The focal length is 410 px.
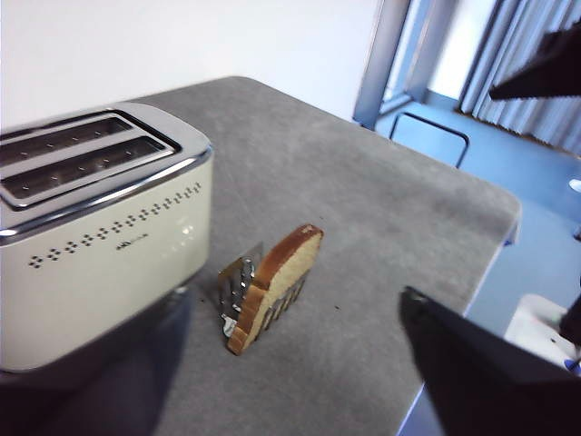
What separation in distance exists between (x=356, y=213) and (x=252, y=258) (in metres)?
0.227

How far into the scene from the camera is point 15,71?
0.698m

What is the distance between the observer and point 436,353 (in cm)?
11.1

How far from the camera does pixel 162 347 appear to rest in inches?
4.29

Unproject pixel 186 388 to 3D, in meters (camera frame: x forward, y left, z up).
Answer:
(0.403, 0.108, -0.165)

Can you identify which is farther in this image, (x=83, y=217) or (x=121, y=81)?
(x=121, y=81)

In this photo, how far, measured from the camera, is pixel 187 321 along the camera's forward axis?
12.9 centimetres

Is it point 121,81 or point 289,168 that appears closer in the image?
point 289,168

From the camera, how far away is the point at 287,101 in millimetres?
1035

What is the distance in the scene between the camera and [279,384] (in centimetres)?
42.2

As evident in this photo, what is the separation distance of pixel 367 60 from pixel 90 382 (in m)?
2.089

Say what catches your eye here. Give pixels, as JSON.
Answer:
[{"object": "bluish floor", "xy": [508, 146]}]

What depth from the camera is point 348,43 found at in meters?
1.653

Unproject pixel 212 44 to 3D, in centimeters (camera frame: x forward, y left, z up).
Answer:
(104.5, 21.3, 44.1)

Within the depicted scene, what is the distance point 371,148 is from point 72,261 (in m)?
0.681

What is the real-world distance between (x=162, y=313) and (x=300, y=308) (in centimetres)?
40.6

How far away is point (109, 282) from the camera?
0.382 metres

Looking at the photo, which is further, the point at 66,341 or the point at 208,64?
the point at 208,64
